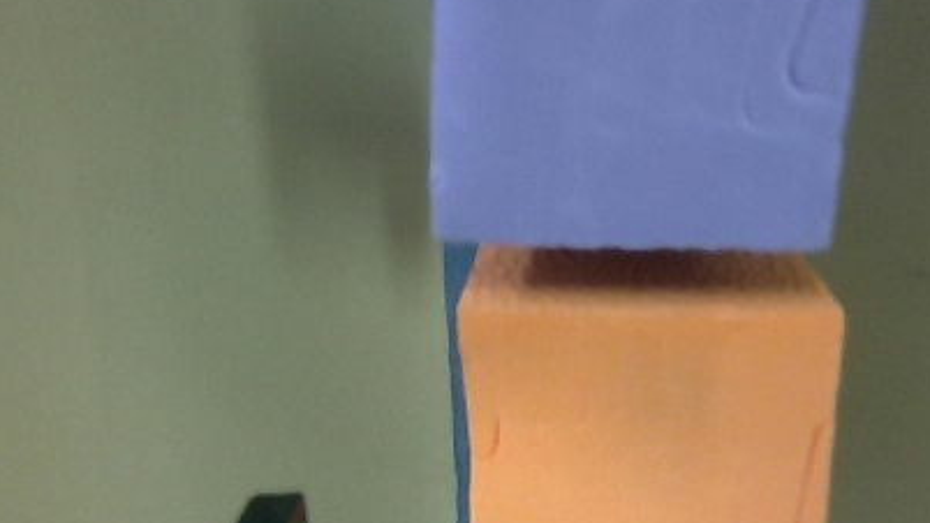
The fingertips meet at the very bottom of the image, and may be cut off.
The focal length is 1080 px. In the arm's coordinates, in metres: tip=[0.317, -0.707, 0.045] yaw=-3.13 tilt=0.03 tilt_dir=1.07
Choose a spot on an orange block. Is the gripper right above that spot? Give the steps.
Orange block: pixel (653, 389)
Going straight down, the gripper lands at: (632, 501)
Error right in the picture ≈ 0.004 m
Error up in the picture ≈ 0.018 m
Picture right, in the arm's axes = (cos(yaw), sin(yaw)) = (cos(-3.13), sin(-3.13)) = (-1.000, -0.012)
Picture up, in the arm's axes = (-sin(yaw), cos(yaw)) = (0.012, -1.000)
Move = error right * picture right + error up * picture up = 0.004 * (-1.000, -0.012) + 0.018 * (0.012, -1.000) = (-0.004, -0.018) m
Goal = tip + move = (0.317, -0.707) + (-0.004, -0.018) = (0.313, -0.725) m
Distance to move = sqrt((-0.004)^2 + (-0.018)^2) = 0.018 m
Lined up (within 0.02 m)? 0.018 < 0.02, so yes
